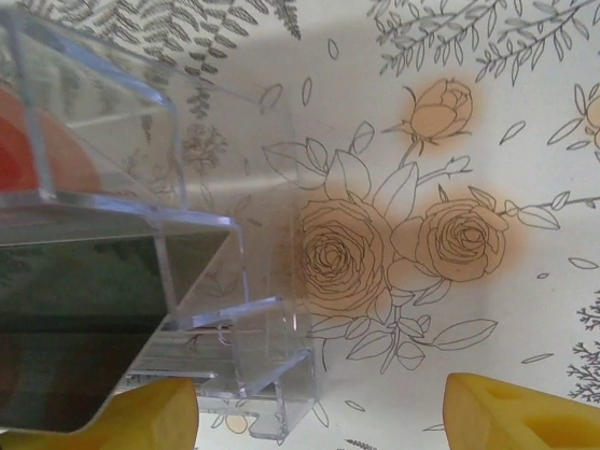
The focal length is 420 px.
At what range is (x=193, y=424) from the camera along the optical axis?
9.2 centimetres

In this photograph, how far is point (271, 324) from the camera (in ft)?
0.427

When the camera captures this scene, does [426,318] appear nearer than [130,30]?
Yes

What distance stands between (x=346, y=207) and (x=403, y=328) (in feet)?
0.147

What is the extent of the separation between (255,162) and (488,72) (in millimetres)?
74

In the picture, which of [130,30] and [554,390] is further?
[130,30]

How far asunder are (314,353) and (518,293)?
0.071 meters

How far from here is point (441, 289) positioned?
13.3 cm

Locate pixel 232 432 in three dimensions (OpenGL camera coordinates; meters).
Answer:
(-0.027, -0.081, -0.163)

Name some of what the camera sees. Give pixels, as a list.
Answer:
- clear plastic compartment tray (259, 193)

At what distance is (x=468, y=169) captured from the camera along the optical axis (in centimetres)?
12.7

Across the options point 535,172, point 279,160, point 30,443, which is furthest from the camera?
point 279,160

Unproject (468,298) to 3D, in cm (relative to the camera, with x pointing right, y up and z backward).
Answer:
(5.3, -2.3, -13.1)

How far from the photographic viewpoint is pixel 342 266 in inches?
5.61

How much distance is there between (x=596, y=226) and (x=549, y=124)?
0.032 meters

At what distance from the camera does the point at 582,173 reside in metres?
0.117

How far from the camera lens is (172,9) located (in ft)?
0.496

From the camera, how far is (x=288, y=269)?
140 mm
